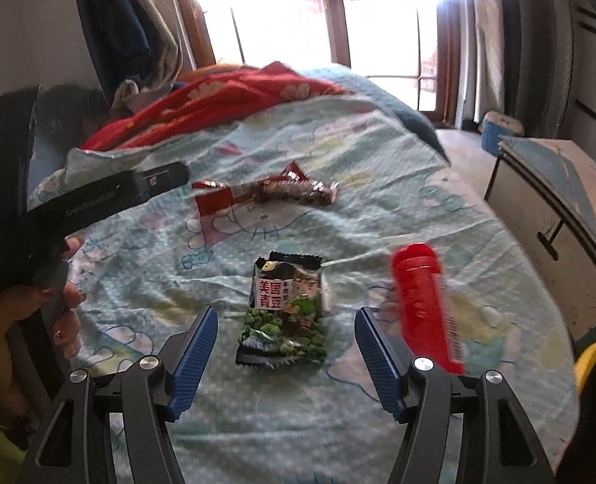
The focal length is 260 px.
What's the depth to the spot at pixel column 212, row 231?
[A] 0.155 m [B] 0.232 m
B
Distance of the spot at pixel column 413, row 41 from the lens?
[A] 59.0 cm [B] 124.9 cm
B
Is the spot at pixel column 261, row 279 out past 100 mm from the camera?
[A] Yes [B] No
A
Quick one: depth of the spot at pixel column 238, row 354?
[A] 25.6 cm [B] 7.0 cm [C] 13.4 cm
C
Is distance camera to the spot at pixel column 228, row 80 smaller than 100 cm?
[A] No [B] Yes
B
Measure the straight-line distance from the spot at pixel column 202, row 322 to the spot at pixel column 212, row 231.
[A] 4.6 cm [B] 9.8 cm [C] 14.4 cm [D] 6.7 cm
C
